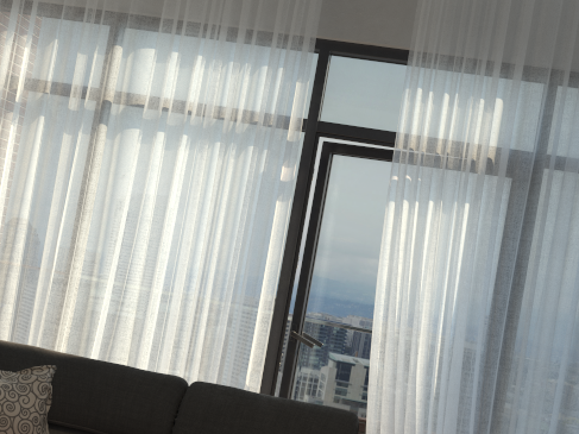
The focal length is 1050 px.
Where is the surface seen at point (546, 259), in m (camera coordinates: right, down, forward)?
(1.27, 0.21, 5.38)

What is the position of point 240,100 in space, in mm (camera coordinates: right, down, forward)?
(-257, -612, 5534)

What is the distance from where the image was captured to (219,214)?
5632mm

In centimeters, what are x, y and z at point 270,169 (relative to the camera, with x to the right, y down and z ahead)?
(-10, -25, 545)

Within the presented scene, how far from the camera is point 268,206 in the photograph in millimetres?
5476

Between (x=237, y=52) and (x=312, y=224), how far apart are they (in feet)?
3.44

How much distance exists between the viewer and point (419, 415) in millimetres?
5173

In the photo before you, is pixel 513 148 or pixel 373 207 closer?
pixel 513 148

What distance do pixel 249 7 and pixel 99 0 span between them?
2.86 feet

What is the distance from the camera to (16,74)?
18.9 ft

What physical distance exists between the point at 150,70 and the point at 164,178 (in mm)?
650

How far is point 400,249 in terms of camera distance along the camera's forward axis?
5.42 metres

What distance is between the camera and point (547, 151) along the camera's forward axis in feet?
17.5

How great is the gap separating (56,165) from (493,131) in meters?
2.33

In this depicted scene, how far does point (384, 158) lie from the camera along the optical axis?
5.80m

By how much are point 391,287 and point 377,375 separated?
44 cm

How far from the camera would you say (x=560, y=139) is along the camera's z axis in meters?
5.43

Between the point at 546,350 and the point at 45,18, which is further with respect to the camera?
the point at 45,18

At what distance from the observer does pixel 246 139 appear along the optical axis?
561 centimetres

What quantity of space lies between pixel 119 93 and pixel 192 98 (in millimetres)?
396

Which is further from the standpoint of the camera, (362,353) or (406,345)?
(362,353)
